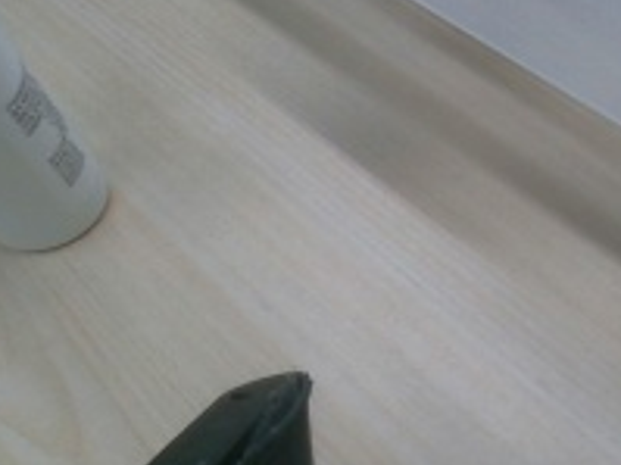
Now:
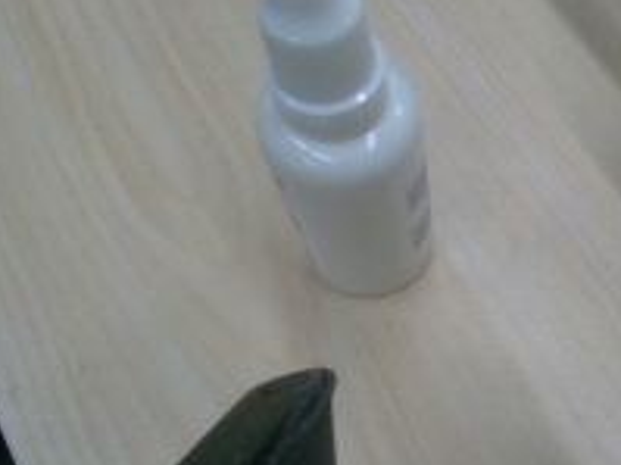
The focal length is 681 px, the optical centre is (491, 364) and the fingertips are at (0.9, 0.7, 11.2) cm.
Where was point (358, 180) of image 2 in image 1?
out of view
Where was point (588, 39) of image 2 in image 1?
out of view
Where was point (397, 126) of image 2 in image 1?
out of view
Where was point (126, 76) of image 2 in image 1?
out of view
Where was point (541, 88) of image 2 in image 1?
[204, 45]
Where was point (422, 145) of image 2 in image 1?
[7, 54]
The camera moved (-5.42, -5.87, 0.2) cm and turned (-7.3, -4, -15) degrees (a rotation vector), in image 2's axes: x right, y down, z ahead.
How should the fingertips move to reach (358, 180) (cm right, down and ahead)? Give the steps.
Same point in image 1: out of view, so can't triangulate
Depth ≈ 12.2 cm
Right of the camera = (x - centre x) · depth / focal length = (358 - 491) · 12.2 / 681 = -2.4 cm
Down from the camera = (y - centre y) · depth / focal length = (180 - 364) · 12.2 / 681 = -3.3 cm
From the fingertips = (right, down, depth) - fingertips = (-2.4, -3.3, 12.2) - (0.9, 0.7, 11.2) = (-3.3, -4.0, 1.0) cm
Between the fingers? no
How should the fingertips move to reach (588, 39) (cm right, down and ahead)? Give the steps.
Same point in image 1: out of view, so can't triangulate
Depth ≈ 19.3 cm
Right of the camera = (x - centre x) · depth / focal length = (588 - 491) · 19.3 / 681 = 2.7 cm
Down from the camera = (y - centre y) · depth / focal length = (39 - 364) · 19.3 / 681 = -9.2 cm
From the fingertips = (right, down, depth) - fingertips = (2.7, -9.2, 19.3) - (0.9, 0.7, 11.2) = (1.8, -9.9, 8.1) cm
Between the fingers? no
